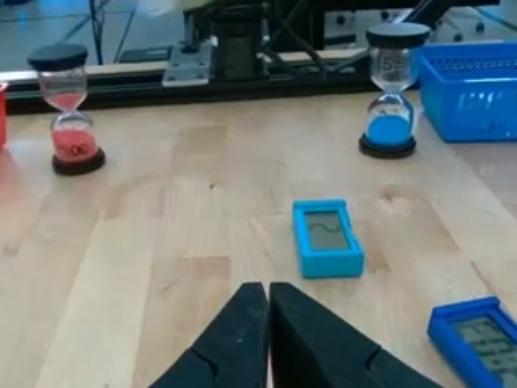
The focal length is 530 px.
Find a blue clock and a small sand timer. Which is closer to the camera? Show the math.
Blue clock: pixel (330, 250), depth ≈ 30.3 cm
Small sand timer: pixel (57, 61), depth ≈ 40.5 cm
Compare the depths: 30.3 < 40.5
Answer: blue clock
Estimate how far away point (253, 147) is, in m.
0.465
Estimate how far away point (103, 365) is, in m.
0.260
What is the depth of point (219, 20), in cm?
55.2
